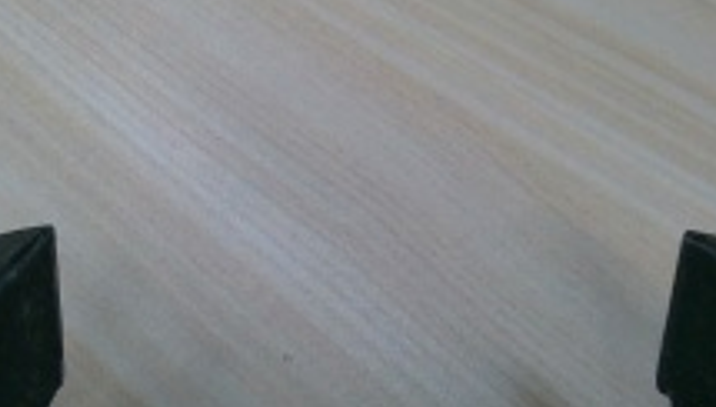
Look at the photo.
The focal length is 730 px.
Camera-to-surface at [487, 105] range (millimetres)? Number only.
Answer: 146
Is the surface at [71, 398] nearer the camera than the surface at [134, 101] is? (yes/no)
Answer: Yes.
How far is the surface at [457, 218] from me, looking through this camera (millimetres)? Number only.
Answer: 133
